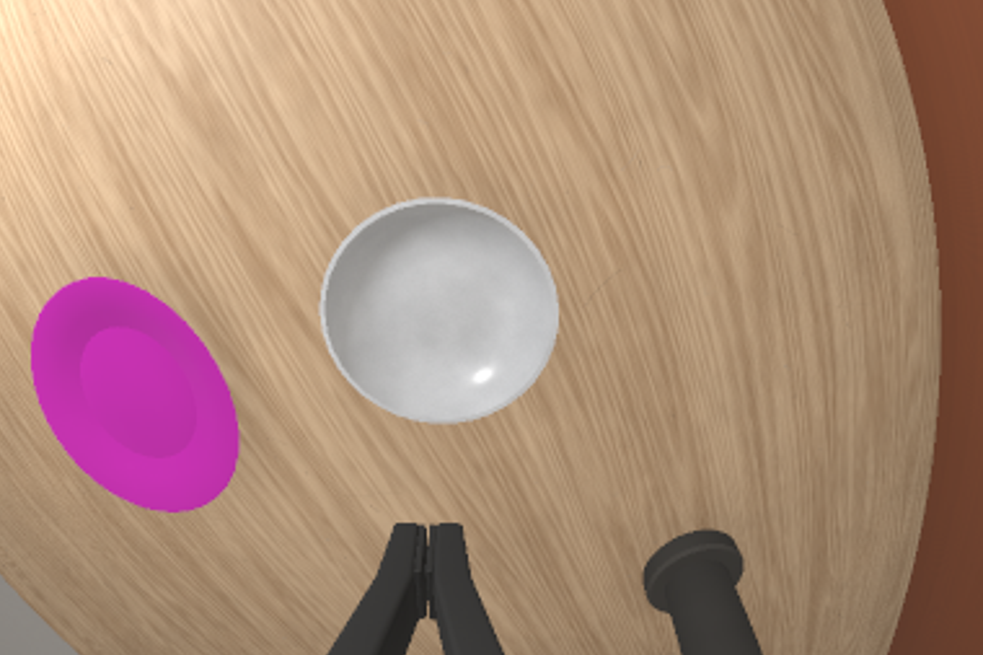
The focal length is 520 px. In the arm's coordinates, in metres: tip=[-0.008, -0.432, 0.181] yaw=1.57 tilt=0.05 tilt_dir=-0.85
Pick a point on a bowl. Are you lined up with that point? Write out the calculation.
Bowl: pixel (438, 309)
Spot straight below the gripper: (464, 290)
Offset right in the picture ≈ -0.016 m
Offset up in the picture ≈ -0.012 m
Picture right, in the arm's axes = (cos(yaw), sin(yaw)) = (cos(1.57), sin(1.57)) = (0.001, 1.000)
Picture up, in the arm's axes = (-sin(yaw), cos(yaw)) = (-1.000, 0.001)
Move = offset right × picture right + offset up × picture up = -0.016 × (0.001, 1.000) + (-0.012) × (-1.000, 0.001) = (0.012, -0.016) m
Goal = tip + move = (-0.008, -0.432) + (0.012, -0.016) = (0.004, -0.448) m
Length of the move = √(0.012² + (-0.016)²) = 0.02000 m
Lined up (within 0.02 m)? 0.02000 ≥ 0.02, so no
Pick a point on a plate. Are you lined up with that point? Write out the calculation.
Plate: pixel (133, 394)
Spot straight below the gripper: (464, 290)
Offset right in the picture ≈ -0.257 m
Offset up in the picture ≈ -0.071 m
Picture right, in the arm's axes = (cos(yaw), sin(yaw)) = (cos(1.57), sin(1.57)) = (0.001, 1.000)
Picture up, in the arm's axes = (-sin(yaw), cos(yaw)) = (-1.000, 0.001)
Move = offset right × picture right + offset up × picture up = -0.257 × (0.001, 1.000) + (-0.071) × (-1.000, 0.001) = (0.071, -0.257) m
Goal = tip + move = (-0.008, -0.432) + (0.071, -0.257) = (0.063, -0.689) m
Length of the move = √(0.071² + (-0.257)²) = 0.267 m
Lined up (within 0.02 m)? 0.267 ≥ 0.02, so no
